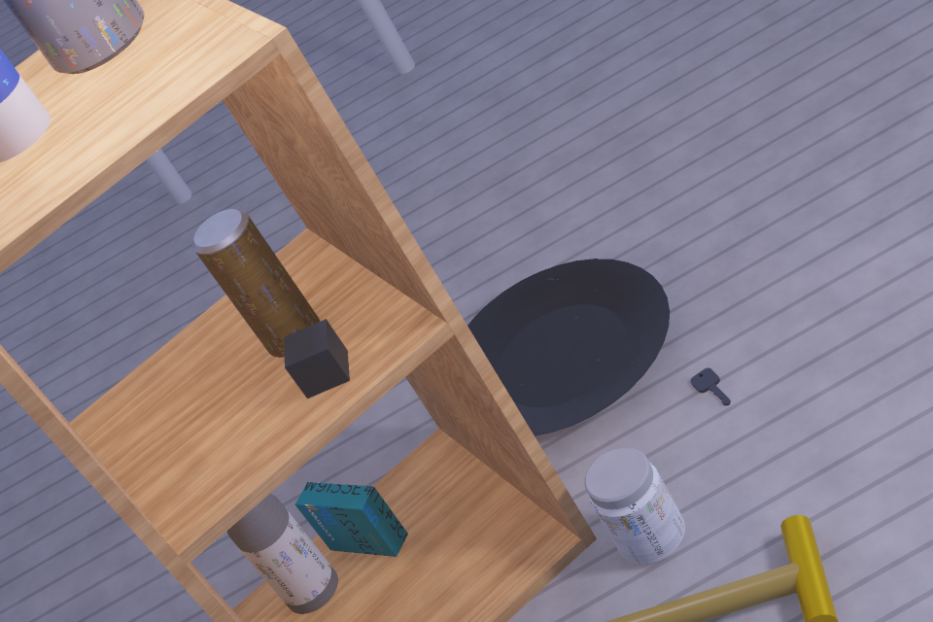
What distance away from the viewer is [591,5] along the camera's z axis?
2.183m

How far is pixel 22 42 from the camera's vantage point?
9.903 ft

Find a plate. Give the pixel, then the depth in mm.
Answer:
(573, 338), 1683 mm

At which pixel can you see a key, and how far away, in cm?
(709,383), 154.6 cm

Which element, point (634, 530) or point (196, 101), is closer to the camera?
point (196, 101)

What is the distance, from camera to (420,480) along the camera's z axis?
63.48 inches

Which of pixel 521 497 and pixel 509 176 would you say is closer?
pixel 521 497

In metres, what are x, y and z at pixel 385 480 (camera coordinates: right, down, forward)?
(-0.085, 0.178, 1.636)

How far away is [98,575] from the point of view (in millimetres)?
1750

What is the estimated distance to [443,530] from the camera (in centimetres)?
154.6

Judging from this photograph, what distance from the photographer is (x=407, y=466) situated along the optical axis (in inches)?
64.45

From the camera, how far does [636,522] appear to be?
1376 mm

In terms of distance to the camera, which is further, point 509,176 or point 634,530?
point 509,176

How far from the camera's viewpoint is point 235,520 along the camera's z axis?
4.062 feet

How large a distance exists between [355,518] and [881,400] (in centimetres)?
51.3

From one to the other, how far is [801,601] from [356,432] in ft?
1.986

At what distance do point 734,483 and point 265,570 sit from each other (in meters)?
0.456

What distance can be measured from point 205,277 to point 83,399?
0.233m

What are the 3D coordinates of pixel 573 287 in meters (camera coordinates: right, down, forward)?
(0.120, -0.027, 1.734)
